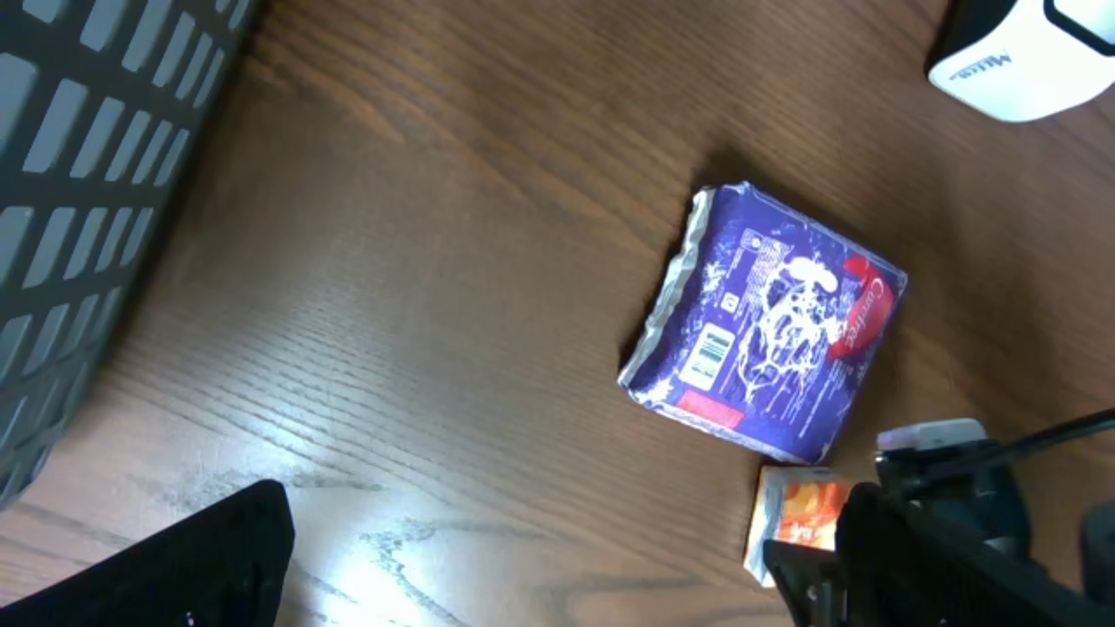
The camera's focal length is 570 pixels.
The width of the purple foil packet at pixel <776, 303> is 0.123 m.
A string stretched from the purple foil packet at pixel <776, 303> to the barcode at pixel <715, 342> would measure 0.039 m.
